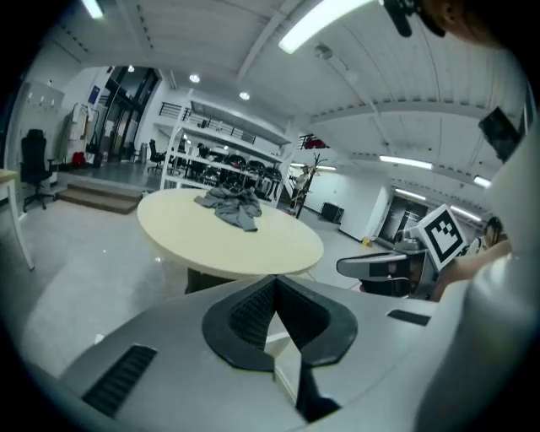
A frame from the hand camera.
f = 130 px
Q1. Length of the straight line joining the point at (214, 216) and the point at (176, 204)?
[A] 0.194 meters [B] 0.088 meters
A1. [A]

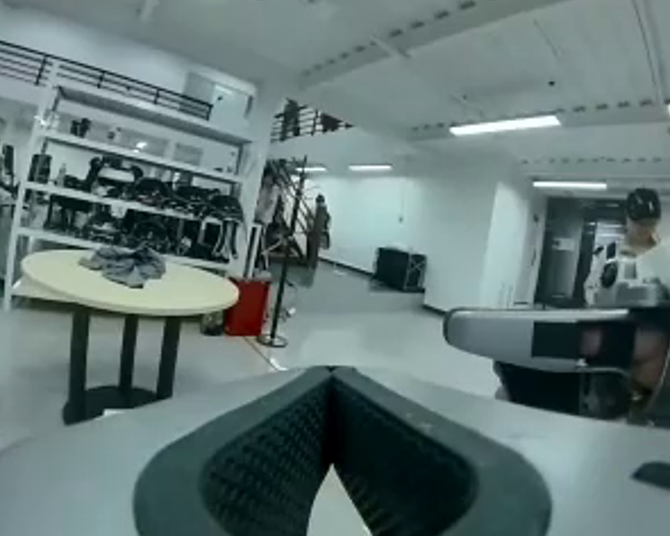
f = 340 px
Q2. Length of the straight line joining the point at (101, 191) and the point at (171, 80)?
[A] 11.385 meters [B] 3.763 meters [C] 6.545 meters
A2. [C]

